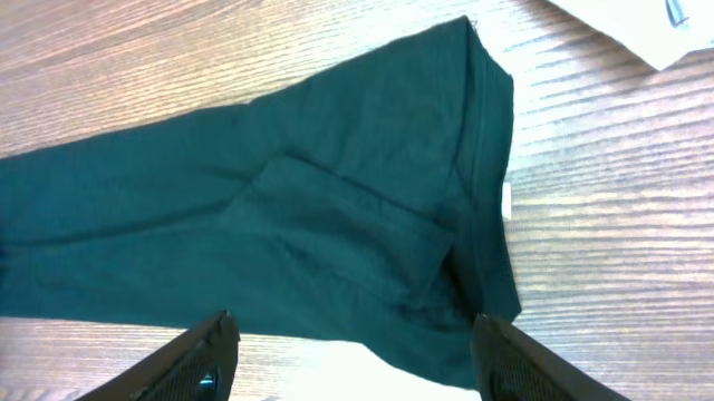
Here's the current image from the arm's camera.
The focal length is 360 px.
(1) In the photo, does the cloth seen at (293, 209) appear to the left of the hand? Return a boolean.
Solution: True
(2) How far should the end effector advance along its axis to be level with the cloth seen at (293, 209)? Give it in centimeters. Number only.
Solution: 20.1
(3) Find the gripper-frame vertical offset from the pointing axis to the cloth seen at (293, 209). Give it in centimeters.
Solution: 6.4 down
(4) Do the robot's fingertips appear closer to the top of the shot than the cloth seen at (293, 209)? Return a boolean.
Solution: False
